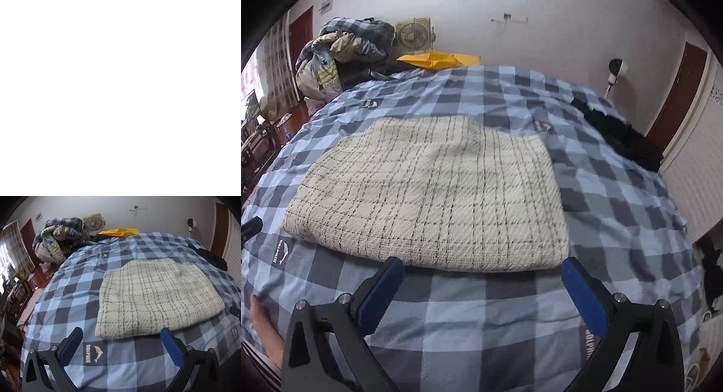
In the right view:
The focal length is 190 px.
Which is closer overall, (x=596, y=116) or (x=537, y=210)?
(x=537, y=210)

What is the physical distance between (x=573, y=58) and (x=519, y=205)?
2.106 meters

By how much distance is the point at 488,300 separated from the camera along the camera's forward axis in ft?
0.737

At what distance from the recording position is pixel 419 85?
0.593 metres

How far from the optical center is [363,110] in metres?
0.483

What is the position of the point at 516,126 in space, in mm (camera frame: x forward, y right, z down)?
(467, 89, -213)

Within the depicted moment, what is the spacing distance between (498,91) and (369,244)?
2.206 ft

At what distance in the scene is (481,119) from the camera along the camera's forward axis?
0.473 m

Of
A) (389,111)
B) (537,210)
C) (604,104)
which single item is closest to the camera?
(537,210)

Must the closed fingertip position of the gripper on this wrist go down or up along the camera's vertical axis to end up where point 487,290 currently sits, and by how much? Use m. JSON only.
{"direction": "down", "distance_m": 0.079}

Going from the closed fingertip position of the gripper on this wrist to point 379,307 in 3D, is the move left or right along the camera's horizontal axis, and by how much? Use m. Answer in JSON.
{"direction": "left", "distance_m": 0.052}

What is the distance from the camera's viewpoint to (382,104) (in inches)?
20.15

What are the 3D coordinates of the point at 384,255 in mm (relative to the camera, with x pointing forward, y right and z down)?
(211, -128, 65)

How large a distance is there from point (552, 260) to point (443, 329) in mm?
171

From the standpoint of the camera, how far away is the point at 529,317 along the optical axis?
21.5 cm

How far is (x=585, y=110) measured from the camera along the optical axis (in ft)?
2.023

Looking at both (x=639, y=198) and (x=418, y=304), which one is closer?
(x=418, y=304)

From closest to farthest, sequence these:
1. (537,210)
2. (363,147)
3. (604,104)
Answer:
1. (537,210)
2. (363,147)
3. (604,104)

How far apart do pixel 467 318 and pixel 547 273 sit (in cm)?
13.4

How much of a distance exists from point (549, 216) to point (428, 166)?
213mm

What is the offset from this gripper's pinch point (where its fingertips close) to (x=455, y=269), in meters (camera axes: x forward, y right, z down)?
(0.094, -0.036, 0.045)

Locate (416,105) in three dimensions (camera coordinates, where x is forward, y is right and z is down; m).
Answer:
(0.495, -0.208, -0.310)

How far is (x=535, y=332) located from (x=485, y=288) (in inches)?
3.83

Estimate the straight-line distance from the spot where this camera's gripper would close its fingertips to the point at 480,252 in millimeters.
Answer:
100

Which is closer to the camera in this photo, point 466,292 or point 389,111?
point 466,292

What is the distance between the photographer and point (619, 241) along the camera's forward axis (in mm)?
292

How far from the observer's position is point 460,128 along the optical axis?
37.0 cm
